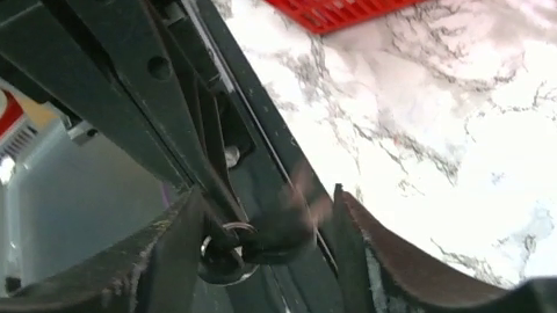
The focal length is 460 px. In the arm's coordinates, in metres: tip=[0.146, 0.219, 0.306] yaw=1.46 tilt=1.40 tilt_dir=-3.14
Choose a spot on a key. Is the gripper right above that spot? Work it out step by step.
Key: at (281, 227)
Where the gripper would land: (311, 221)
Offset right in the image ~ -0.010 m
Offset up in the image ~ -0.001 m
Image right, in the arm's axes = (cos(yaw), sin(yaw)) = (cos(1.46), sin(1.46)) = (0.111, 0.994)
Image up, in the arm's axes = (-sin(yaw), cos(yaw)) = (-0.994, 0.111)
Move = offset right * image right + offset up * image up = -0.010 * (0.111, 0.994) + (-0.001) * (-0.994, 0.111) = (0.000, -0.010) m
Goal = tip + move = (0.146, 0.219) + (0.000, -0.010) = (0.146, 0.209) m
Distance to move = sqrt(0.000**2 + (-0.010)**2) = 0.010 m
Lined up (within 0.02 m)? 0.010 < 0.02, so yes
